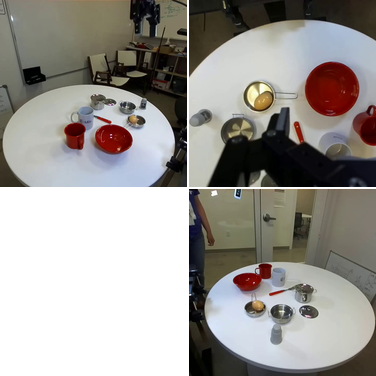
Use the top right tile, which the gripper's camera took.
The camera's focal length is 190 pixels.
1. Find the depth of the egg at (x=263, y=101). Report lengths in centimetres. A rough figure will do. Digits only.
61
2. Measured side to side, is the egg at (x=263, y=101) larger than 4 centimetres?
Yes
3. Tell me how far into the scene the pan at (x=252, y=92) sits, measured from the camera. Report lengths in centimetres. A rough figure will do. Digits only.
61
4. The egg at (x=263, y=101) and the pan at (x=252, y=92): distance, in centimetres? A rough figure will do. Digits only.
5
